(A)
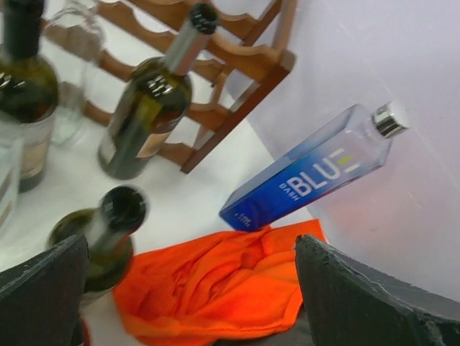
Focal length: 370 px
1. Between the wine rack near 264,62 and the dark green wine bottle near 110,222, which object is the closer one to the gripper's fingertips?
dark green wine bottle
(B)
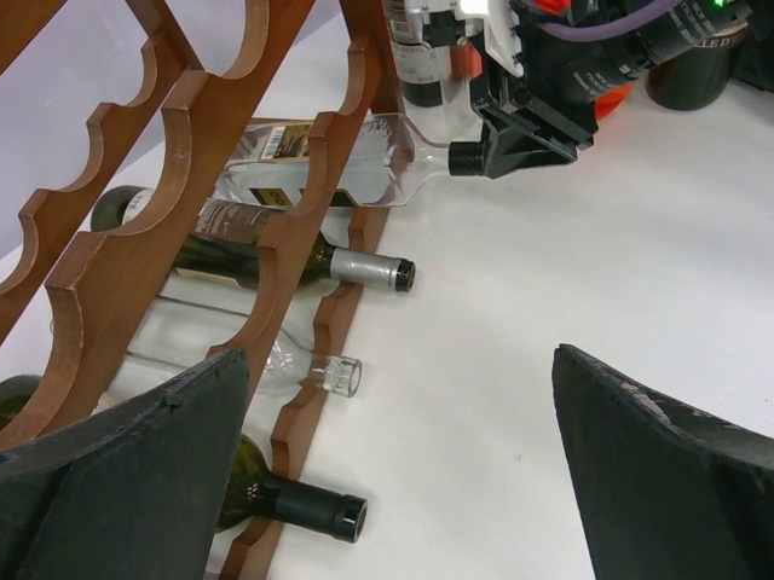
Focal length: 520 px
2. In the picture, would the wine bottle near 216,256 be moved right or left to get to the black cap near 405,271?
right
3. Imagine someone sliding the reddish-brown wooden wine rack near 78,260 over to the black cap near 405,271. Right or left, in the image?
right
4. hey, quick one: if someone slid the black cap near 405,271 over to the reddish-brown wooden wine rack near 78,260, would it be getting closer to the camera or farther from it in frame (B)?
closer
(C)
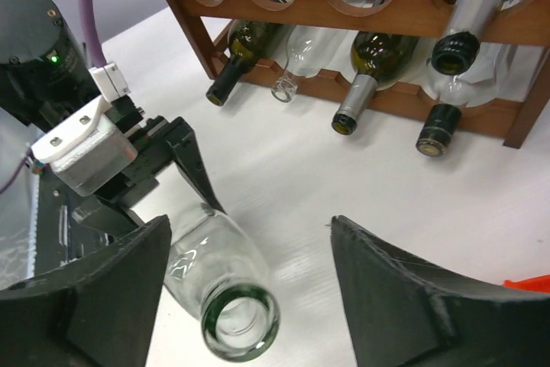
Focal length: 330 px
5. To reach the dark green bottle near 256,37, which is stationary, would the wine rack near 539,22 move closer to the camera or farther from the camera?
farther
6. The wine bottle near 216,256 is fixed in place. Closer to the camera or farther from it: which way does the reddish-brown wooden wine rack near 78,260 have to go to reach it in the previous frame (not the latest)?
farther
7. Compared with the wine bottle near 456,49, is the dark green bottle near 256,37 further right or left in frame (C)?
left
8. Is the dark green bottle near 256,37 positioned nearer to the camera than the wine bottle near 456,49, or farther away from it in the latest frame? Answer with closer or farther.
farther
